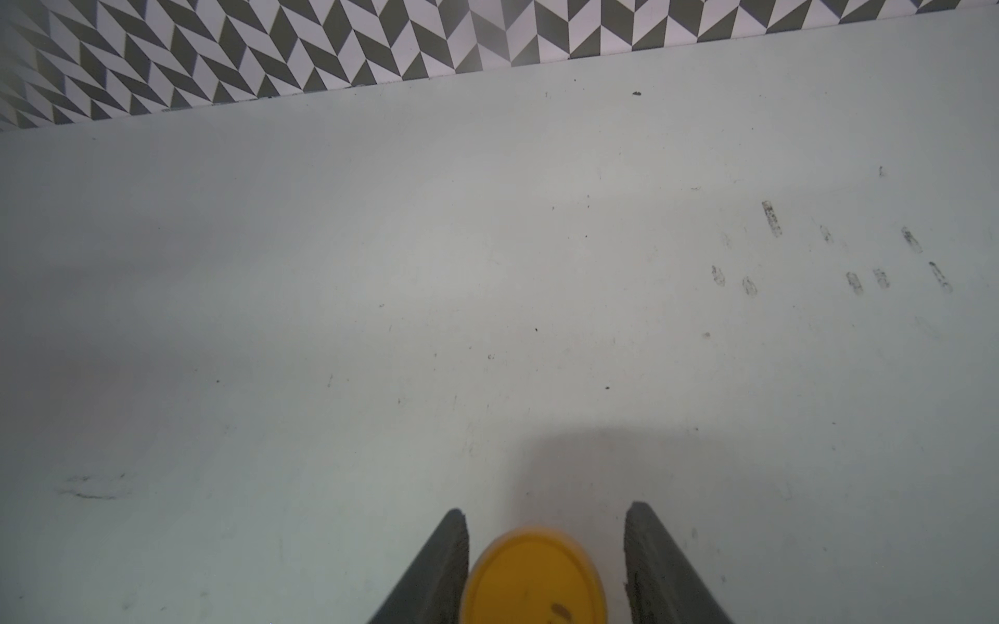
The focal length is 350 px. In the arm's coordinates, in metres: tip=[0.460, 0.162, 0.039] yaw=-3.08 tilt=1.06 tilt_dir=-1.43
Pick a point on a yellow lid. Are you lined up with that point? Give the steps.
Yellow lid: at (533, 579)
Where the gripper would land if it went straight down: (543, 527)
Gap right in the image ≈ -0.003 m
Gap up in the image ≈ -0.010 m
Image right, in the arm's axes = (cos(yaw), sin(yaw)) = (cos(-3.08), sin(-3.08)) = (-0.998, -0.062)
Image up, in the arm's axes = (-sin(yaw), cos(yaw)) = (0.062, -0.998)
Move = gap right × image right + gap up × image up = -0.003 × (-0.998, -0.062) + (-0.010) × (0.062, -0.998) = (0.002, 0.010) m
Goal = tip + move = (0.460, 0.162) + (0.002, 0.010) = (0.462, 0.172) m
Distance to move = √(0.002² + 0.010²) = 0.010 m
Lined up (within 0.02 m)? 0.010 < 0.02, so yes
